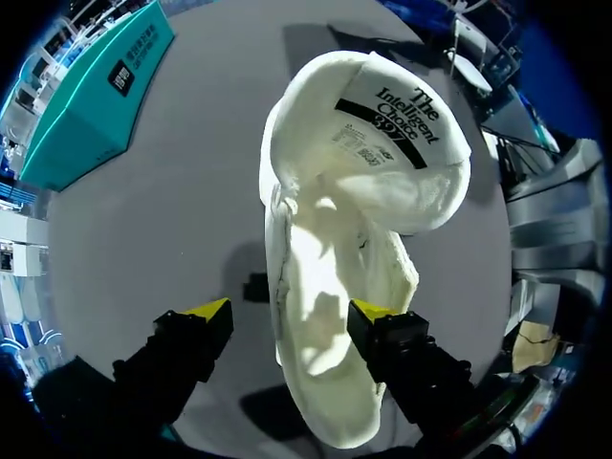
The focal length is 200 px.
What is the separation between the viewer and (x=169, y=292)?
187 millimetres

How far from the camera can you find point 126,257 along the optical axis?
0.189 m

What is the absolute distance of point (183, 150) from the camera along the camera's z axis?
20.8 cm

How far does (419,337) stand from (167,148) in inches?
11.86

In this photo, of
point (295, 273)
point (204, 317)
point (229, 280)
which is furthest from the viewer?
point (229, 280)

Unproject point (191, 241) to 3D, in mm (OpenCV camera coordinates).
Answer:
(-116, 13, 195)

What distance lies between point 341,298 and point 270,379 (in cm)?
12.7

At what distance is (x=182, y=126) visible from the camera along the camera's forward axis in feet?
0.695

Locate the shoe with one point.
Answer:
(326, 240)

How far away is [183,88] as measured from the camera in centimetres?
22.1

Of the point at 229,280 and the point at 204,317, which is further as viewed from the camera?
the point at 229,280

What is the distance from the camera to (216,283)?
0.625 ft

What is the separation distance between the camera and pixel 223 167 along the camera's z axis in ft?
0.674

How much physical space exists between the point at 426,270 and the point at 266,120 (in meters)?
0.255

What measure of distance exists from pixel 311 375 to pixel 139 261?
0.768 ft

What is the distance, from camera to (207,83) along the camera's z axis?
0.222 meters

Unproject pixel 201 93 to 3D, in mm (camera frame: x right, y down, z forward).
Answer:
(-143, -197, 219)

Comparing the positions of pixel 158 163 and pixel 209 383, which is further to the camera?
pixel 158 163
